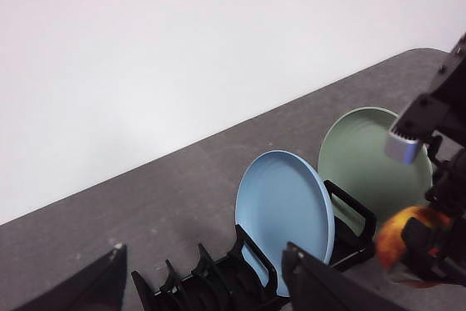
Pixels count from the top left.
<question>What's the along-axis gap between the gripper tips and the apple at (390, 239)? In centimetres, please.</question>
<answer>16.8 centimetres from the fingertips.</answer>
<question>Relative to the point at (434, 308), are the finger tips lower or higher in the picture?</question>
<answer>The finger tips are higher in the picture.</answer>
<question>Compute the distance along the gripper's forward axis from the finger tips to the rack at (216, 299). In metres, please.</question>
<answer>0.339 metres ahead.</answer>
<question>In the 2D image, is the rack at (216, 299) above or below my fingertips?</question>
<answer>The rack at (216, 299) appears below the fingertips in the 2D image.</answer>
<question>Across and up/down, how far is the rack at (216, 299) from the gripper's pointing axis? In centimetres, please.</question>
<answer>It's 1.5 centimetres right and 28.3 centimetres down.</answer>
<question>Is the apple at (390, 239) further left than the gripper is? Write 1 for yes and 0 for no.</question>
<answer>0</answer>
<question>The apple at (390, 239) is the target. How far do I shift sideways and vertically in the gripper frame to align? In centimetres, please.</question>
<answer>Shift 15.6 centimetres right and 8.8 centimetres down.</answer>
